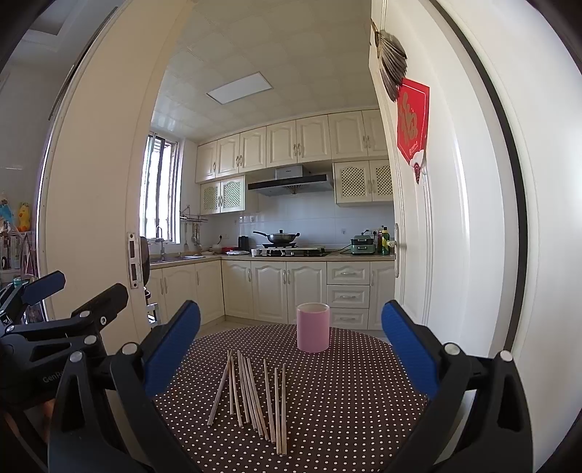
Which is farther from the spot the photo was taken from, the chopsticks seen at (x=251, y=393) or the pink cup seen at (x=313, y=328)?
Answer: The pink cup
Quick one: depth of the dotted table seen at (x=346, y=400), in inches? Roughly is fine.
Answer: Around 11 in
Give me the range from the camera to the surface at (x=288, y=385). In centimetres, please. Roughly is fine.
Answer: Around 33 cm
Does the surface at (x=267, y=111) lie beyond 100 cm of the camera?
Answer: Yes
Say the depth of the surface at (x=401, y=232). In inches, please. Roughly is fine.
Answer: Around 35 in
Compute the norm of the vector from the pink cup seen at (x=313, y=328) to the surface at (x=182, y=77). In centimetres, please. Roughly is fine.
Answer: Around 199 cm
